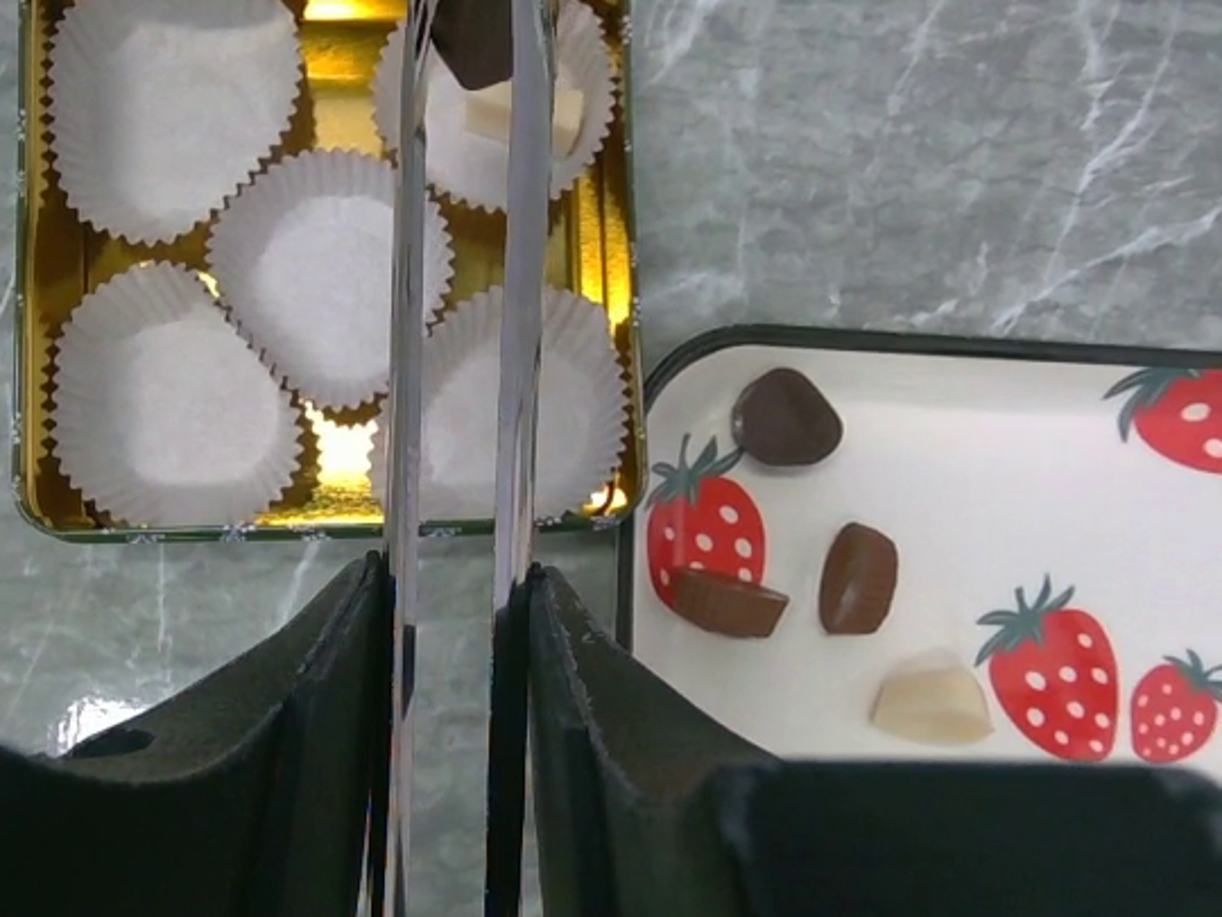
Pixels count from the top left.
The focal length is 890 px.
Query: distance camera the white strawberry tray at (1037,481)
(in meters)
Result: The depth is 0.308 meters.
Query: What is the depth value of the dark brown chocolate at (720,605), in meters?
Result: About 0.278 meters.
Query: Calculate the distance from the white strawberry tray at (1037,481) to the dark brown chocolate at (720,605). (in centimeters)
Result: About 12.9 centimeters apart.
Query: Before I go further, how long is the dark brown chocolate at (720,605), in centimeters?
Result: I'd guess 3.4 centimeters.
